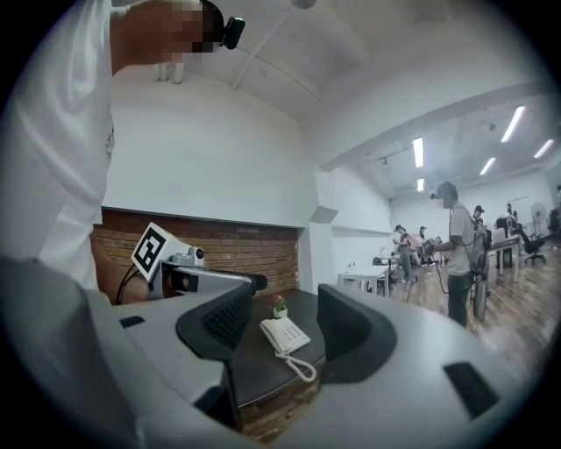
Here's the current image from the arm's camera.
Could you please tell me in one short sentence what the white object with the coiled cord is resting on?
It is resting on a dark tabletop.

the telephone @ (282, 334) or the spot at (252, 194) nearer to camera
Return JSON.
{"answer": "telephone @ (282, 334)"}

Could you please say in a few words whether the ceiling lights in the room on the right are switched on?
Yes, they are on.

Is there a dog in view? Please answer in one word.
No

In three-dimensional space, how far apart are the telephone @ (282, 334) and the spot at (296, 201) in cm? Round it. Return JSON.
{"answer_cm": 118}

